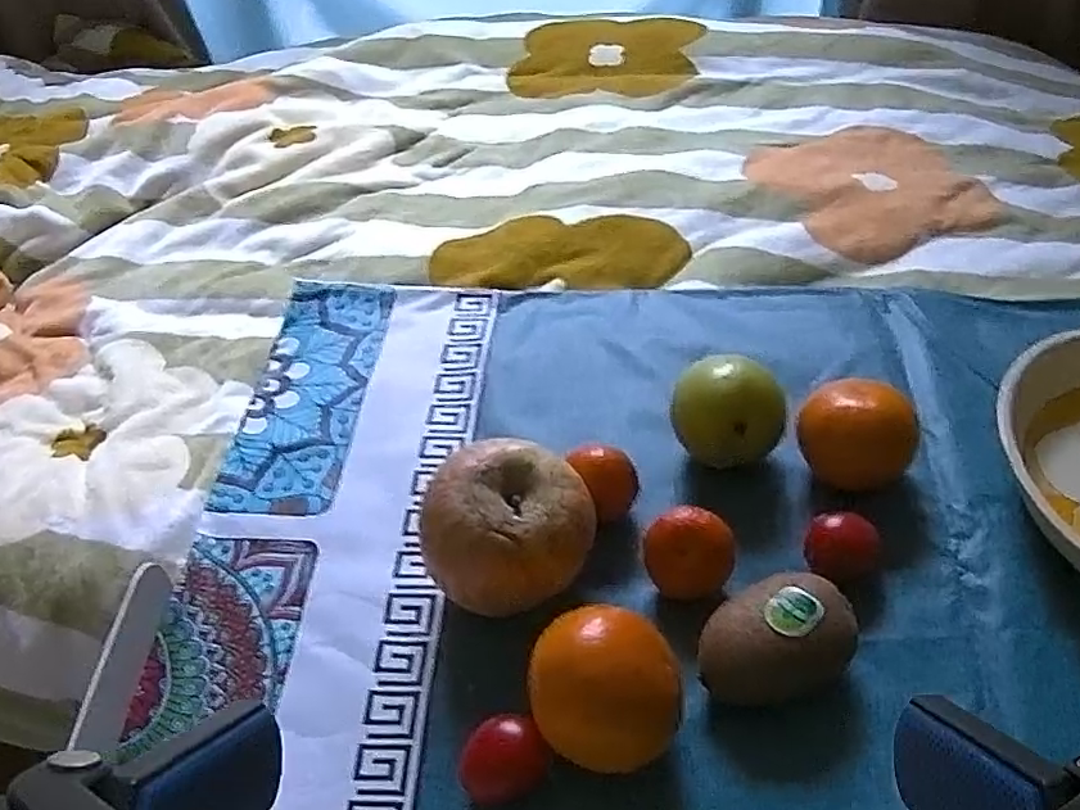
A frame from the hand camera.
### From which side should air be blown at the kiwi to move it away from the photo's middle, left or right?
Left.

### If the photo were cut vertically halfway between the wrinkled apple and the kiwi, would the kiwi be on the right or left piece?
Right.

